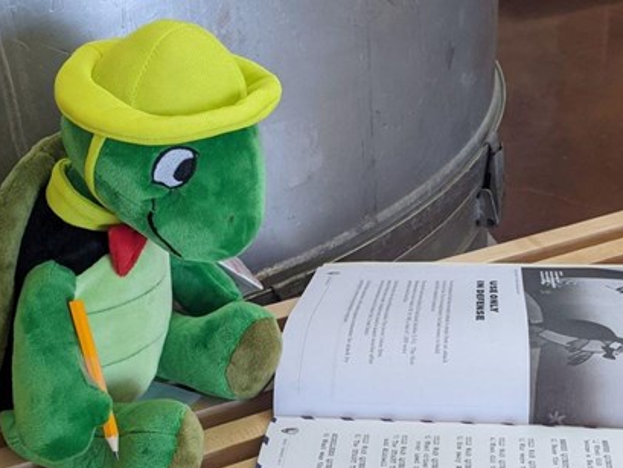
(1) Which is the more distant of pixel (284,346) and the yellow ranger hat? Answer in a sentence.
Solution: Pixel (284,346) is more distant.
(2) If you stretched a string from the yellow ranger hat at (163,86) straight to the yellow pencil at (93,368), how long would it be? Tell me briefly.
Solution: Roughly 17.3 cm.
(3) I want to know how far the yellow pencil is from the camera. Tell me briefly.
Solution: Approximately 89.2 cm.
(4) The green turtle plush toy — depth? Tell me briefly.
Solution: Depth: 89.6 cm.
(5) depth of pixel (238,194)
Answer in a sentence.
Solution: Its depth is about 85.3 cm.
